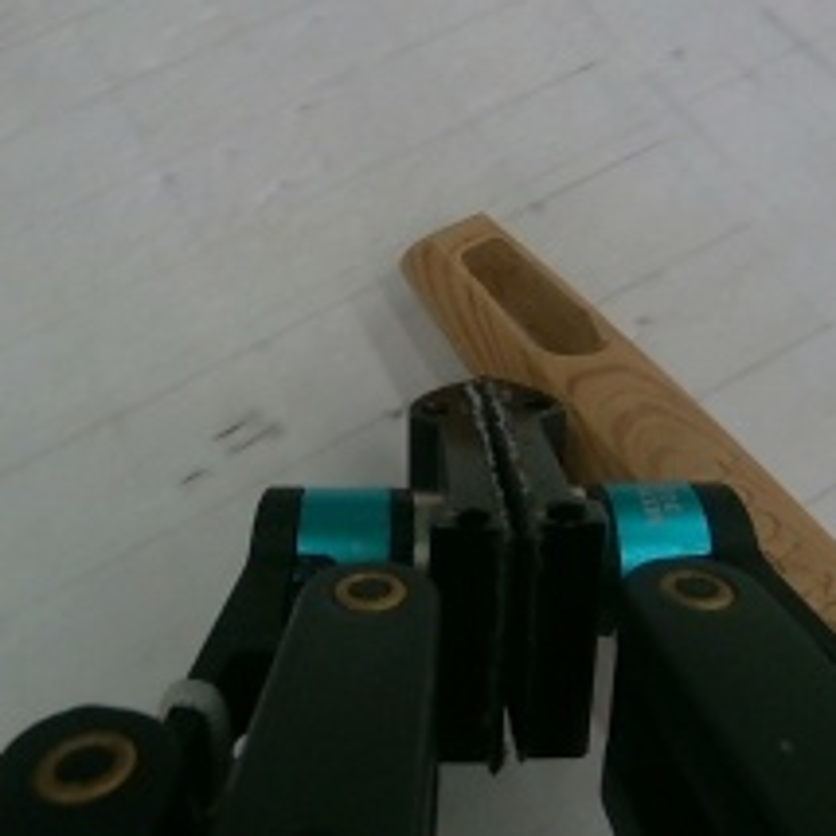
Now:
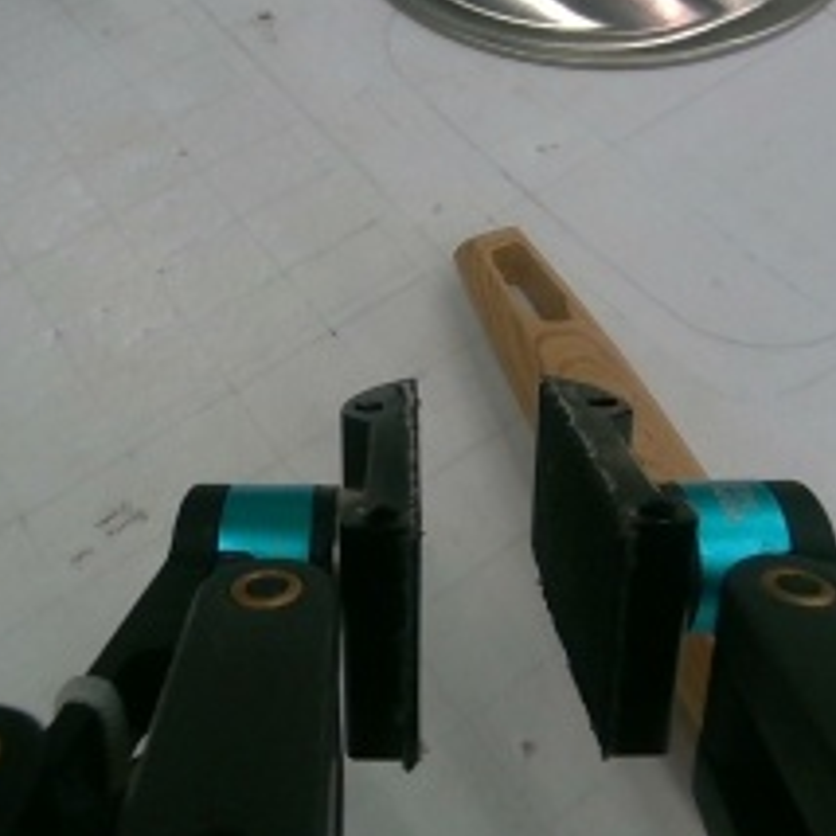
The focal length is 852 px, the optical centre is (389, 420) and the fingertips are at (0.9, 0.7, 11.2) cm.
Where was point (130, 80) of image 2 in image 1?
out of view
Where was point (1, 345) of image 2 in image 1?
[95, 187]
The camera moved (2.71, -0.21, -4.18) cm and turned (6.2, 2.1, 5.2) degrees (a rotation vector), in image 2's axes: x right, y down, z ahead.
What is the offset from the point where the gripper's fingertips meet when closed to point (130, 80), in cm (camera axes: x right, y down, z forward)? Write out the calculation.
Match in image 1: out of view, so can't triangulate
Depth ≈ 22.2 cm
Right of the camera = (x - centre x) · depth / focal length = (130 - 389) · 22.2 / 852 = -6.7 cm
Down from the camera = (y - centre y) · depth / focal length = (80 - 420) · 22.2 / 852 = -8.9 cm
Offset = (right, down, depth) - fingertips = (-6.7, -8.9, 22.2) - (0.9, 0.7, 11.2) = (-7.6, -9.6, 11.0) cm
Is that point where the fingertips would close? no
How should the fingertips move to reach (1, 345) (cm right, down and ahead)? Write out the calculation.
Match in image 1: (95, 187)
Lens distortion: small
Without the rotation = (95, 187) rotated by (-6.2, -2.1, -5.2) degrees = (51, 310)
Parallax in x = 51 - 1 = 50 px
Pixels from centre = 51 - 389 = -338 px
Depth = (focal length · move right - pixels from centre · move ahead) / parallax = (852 · 2.71 - (-338) · (-4.18)) / 50 = (2308.92 - 1412.84) / 50 = 896.08 / 50 = 17.9 cm
Right of the camera = (x - centre x) · depth / focal length = (1 - 389) · 17.9 / 852 = -8.2 cm
Down from the camera = (y - centre y) · depth / focal length = (345 - 420) · 17.9 / 852 = -1.6 cm
Offset = (right, down, depth) - fingertips = (-8.2, -1.6, 17.9) - (0.9, 0.7, 11.2) = (-9.1, -2.3, 6.7) cm
Is that point where the fingertips would close? no
